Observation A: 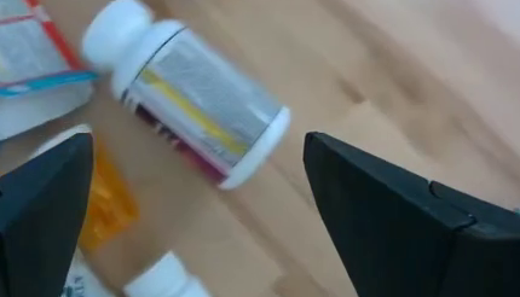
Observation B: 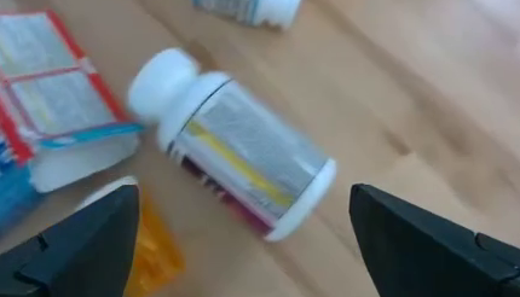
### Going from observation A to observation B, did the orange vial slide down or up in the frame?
down

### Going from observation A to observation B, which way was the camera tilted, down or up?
up

